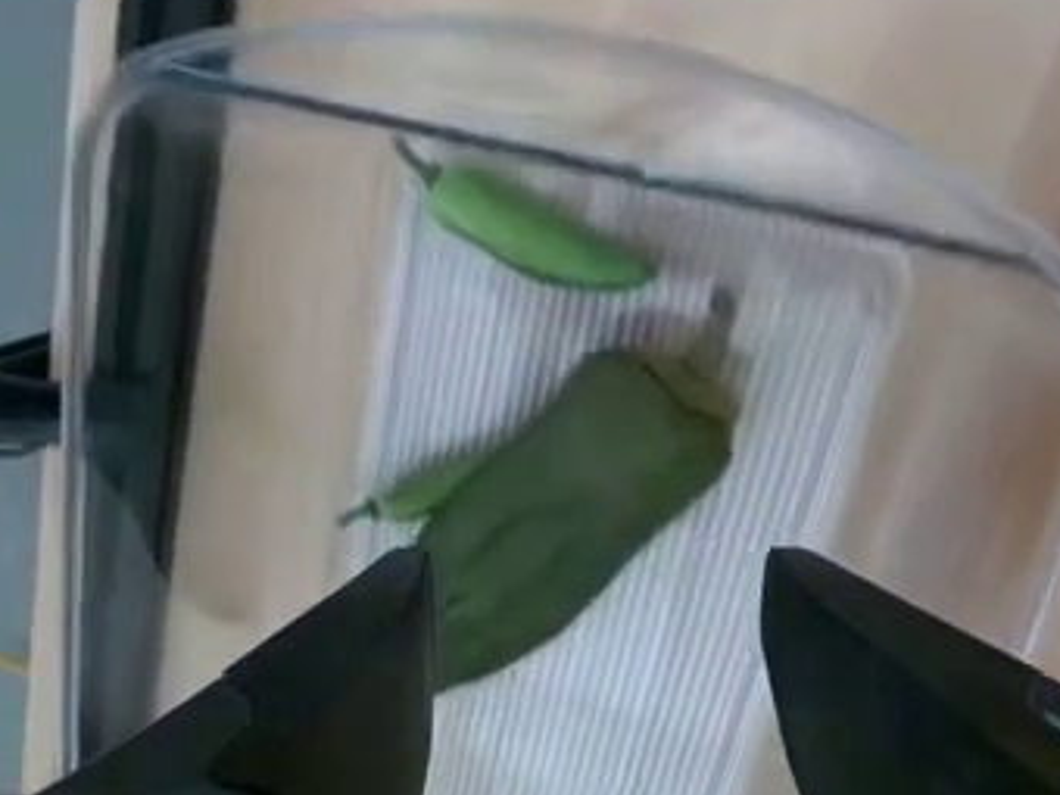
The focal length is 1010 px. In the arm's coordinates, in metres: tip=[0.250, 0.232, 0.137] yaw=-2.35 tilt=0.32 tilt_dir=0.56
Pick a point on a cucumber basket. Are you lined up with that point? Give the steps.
Cucumber basket: at (590, 325)
Going straight down, the gripper lands at: (736, 350)
Offset right in the picture ~ -0.035 m
Offset up in the picture ~ 0.004 m
Picture right, in the arm's axes = (cos(yaw), sin(yaw)) = (cos(-2.35), sin(-2.35)) = (-0.703, -0.711)
Picture up, in the arm's axes = (-sin(yaw), cos(yaw)) = (0.711, -0.703)
Move = offset right * picture right + offset up * picture up = -0.035 * (-0.703, -0.711) + 0.004 * (0.711, -0.703) = (0.027, 0.022) m
Goal = tip + move = (0.250, 0.232) + (0.027, 0.022) = (0.277, 0.254) m
Length of the move = sqrt(0.027**2 + 0.022**2) = 0.035 m
Lined up (within 0.02 m)? 0.035 >= 0.02, so no
